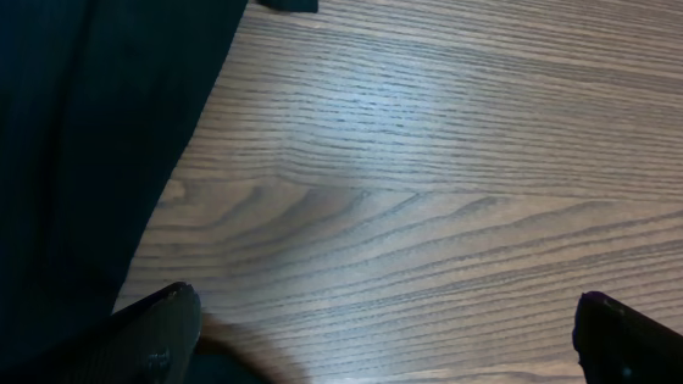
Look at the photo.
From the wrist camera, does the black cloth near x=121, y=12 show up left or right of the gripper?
Confirmed: left.
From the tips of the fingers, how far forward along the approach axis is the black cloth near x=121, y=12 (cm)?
That'd be 13 cm.
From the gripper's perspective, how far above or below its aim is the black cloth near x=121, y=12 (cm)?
6 cm up.
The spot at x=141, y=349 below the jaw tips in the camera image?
Yes.
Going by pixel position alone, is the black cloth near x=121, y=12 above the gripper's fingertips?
Yes.
